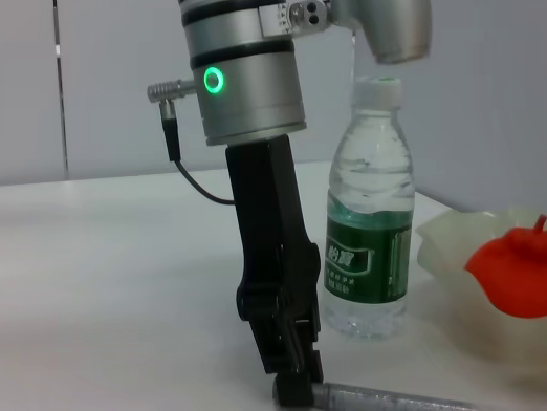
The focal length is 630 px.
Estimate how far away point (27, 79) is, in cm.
77.0
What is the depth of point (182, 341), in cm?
42.9
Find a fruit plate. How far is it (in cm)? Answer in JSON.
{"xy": [453, 237], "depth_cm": 51.1}
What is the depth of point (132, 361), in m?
0.404
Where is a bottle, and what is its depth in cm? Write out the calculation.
Position in the image: (371, 191)
Edges: (361, 337), (379, 78)
Size in the image = √((379 − 361)² + (337 − 78)²) = 260 px
Physical size ≈ 17.7 cm
Depth = focal length × physical size / size in the image = 630 × 17.7 / 260 = 42.9 cm
